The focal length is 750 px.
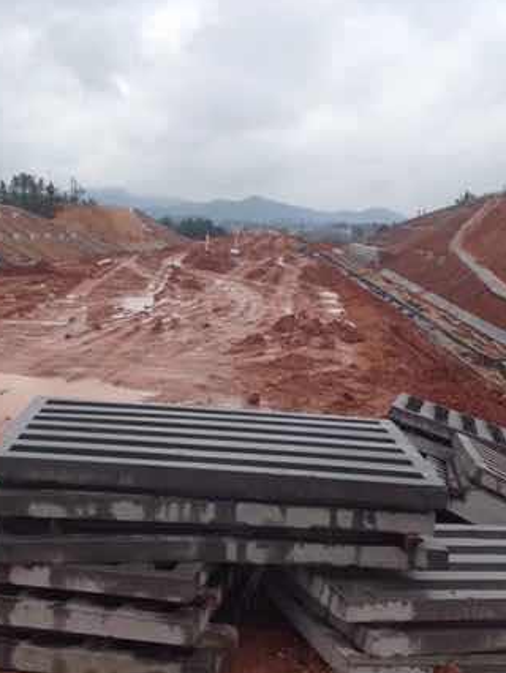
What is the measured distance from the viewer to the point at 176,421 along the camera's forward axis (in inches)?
200

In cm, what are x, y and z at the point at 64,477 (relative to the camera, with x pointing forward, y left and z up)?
(380, 97, -72)

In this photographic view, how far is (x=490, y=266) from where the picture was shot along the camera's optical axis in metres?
34.0

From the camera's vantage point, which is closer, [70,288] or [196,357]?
[196,357]

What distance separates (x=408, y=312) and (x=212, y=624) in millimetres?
20645

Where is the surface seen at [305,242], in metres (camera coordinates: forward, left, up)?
(56.43, -3.94, 7.06)

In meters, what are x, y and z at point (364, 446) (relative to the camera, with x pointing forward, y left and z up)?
(4.73, -0.69, -0.69)

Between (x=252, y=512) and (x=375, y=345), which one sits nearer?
(x=252, y=512)

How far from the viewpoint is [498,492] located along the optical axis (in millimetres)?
5747

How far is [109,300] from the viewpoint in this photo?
2192cm

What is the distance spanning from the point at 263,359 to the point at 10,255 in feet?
79.3

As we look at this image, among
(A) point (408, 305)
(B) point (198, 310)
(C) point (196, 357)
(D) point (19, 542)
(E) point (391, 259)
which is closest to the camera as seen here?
(D) point (19, 542)

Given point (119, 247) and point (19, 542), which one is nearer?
point (19, 542)

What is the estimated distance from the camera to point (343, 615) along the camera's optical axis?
12.7 feet

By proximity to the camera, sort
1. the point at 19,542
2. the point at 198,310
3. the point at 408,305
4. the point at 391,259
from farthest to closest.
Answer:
the point at 391,259, the point at 408,305, the point at 198,310, the point at 19,542

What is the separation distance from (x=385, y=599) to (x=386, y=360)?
1086cm

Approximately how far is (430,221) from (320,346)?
2177 inches

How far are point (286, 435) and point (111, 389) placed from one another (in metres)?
7.11

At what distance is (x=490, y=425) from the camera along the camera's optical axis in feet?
26.2

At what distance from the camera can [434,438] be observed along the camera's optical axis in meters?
7.06

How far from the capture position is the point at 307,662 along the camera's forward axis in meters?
4.10

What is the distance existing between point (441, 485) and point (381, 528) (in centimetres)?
38

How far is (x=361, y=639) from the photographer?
3892mm
